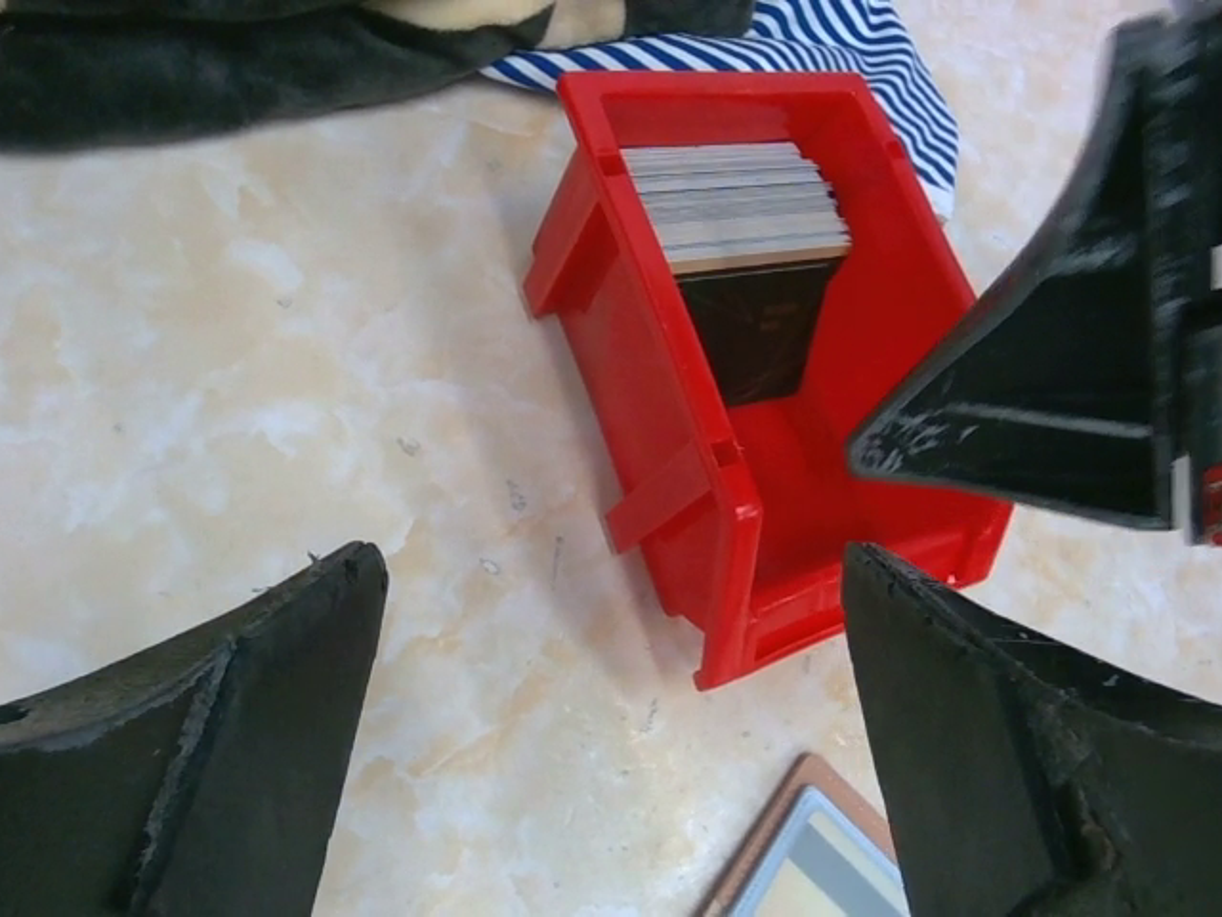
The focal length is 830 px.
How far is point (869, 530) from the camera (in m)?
0.30
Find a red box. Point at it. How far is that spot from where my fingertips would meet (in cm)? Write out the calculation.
Where the fingertips would meet: pixel (609, 566), depth ≈ 14.9 cm
Red box: pixel (745, 507), depth ≈ 20.7 cm
Ahead = object depth - fingertip depth = 20.7 - 14.9 = 5.8 cm
Right of the fingertips ≈ 3.4 cm
Down from the fingertips ≈ -0.7 cm
Straight-line distance = √(ahead² + right² + down²) = √(5.8² + 3.4² + (-0.7)²) = 6.8 cm
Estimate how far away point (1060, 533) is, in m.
0.35
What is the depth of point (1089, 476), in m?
0.19
